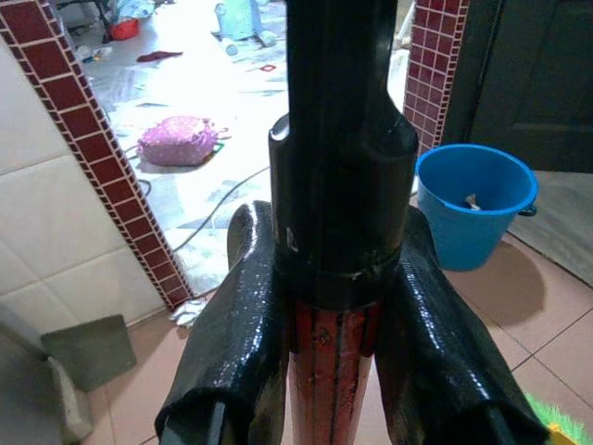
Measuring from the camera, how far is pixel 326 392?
0.09 meters

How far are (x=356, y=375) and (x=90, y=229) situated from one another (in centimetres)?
81.8

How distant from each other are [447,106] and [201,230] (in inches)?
32.92

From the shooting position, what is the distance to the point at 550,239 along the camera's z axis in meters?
1.04

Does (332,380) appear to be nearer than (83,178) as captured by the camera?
Yes

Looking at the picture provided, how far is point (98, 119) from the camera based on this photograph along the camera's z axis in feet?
2.13

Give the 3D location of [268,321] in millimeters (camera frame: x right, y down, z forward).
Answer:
(-5, 16, 61)

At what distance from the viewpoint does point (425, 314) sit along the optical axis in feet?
0.20

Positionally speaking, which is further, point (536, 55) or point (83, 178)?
point (536, 55)

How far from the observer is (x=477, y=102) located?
1.13 metres

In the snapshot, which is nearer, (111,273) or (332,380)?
(332,380)

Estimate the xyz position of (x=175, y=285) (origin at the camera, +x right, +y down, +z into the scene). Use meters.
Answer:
(-0.310, 0.163, 0.957)

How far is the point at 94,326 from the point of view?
36.52 inches

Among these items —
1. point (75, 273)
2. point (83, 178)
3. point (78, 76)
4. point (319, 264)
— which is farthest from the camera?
point (75, 273)

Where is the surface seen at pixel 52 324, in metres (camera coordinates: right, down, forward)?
(-0.571, 0.241, 0.879)

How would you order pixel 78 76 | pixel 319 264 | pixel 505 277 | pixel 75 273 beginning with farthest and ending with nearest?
pixel 505 277, pixel 75 273, pixel 78 76, pixel 319 264

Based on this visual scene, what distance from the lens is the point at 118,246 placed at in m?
0.83

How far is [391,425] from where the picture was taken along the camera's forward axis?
72mm

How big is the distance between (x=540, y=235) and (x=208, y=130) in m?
1.17

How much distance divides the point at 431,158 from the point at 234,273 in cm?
99.1

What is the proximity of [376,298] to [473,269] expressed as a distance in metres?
1.04

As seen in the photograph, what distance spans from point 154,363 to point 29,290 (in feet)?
1.04

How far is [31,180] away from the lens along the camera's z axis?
2.187 ft
